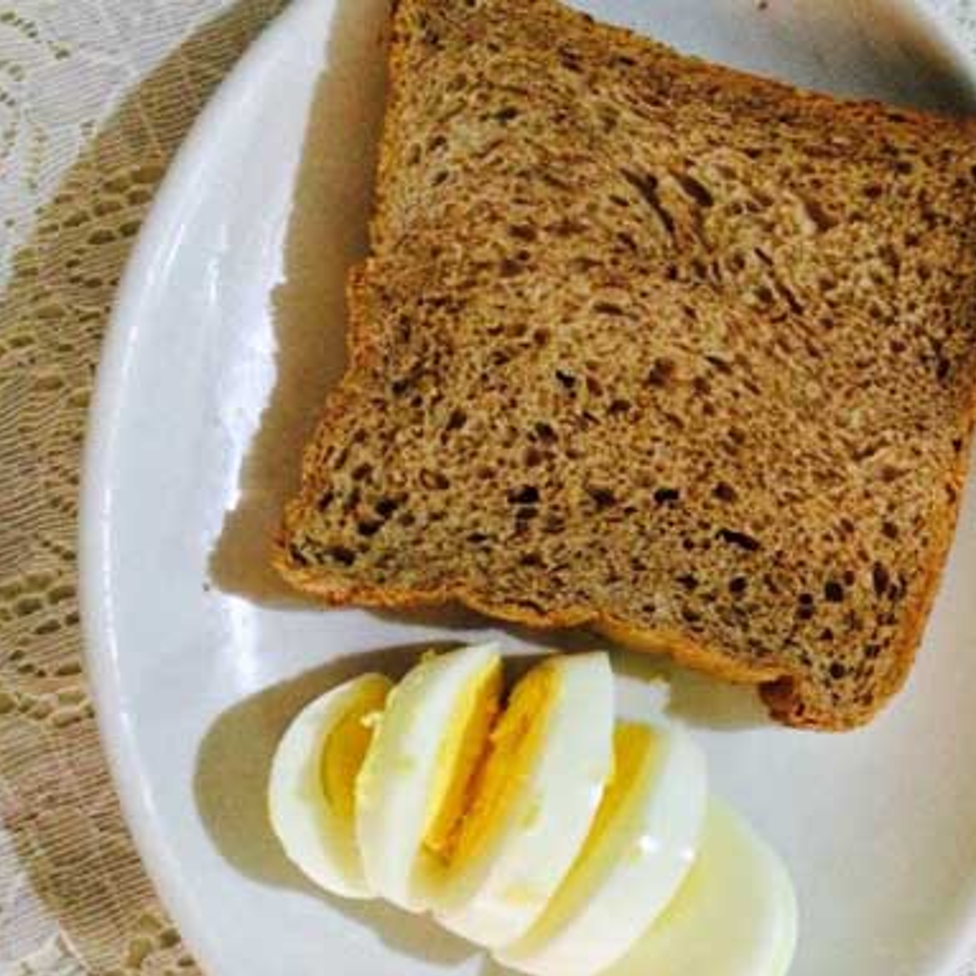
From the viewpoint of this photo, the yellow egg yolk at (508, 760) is 0.32 m away.
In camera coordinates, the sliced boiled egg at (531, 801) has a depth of 0.31 m.
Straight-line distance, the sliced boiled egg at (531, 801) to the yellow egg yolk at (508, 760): 0.01 m.
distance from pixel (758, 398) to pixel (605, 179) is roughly 0.04 m
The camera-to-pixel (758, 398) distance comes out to 0.34 m.
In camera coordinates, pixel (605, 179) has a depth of 0.34 m.
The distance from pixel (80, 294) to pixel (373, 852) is 0.10 m.
